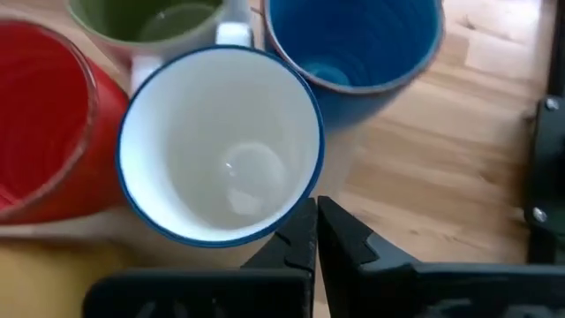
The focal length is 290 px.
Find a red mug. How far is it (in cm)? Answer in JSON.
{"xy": [40, 124], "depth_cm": 17.1}
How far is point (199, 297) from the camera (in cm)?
3.6
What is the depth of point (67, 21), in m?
0.291
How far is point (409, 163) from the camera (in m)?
0.273
